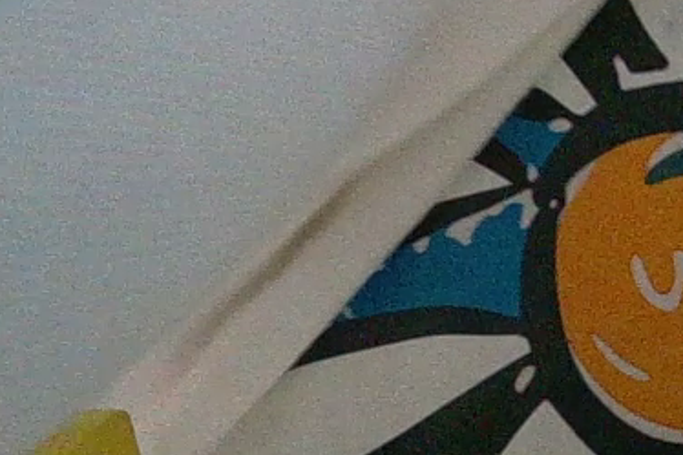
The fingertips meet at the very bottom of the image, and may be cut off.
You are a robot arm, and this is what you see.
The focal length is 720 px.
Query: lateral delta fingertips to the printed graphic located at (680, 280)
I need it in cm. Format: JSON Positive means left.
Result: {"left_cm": -4.0}
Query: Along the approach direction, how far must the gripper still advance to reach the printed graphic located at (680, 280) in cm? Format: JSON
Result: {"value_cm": 2.5}
